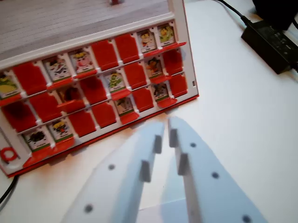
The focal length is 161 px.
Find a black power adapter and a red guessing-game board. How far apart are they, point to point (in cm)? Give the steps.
Black power adapter: pixel (272, 43), depth ≈ 31.2 cm
Red guessing-game board: pixel (100, 79), depth ≈ 22.4 cm
Difference across the image ≈ 31.7 cm
Depth difference = 31.2 - 22.4 = 8.8 cm
Straight-line distance = sqrt(difference across the image^2 + depth difference^2) = sqrt(31.7^2 + 8.8^2) = 32.9 cm
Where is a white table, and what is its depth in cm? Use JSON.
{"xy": [242, 120], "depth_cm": 26.9}
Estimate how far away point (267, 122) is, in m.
0.267
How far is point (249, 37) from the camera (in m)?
0.344
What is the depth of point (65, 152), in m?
0.237
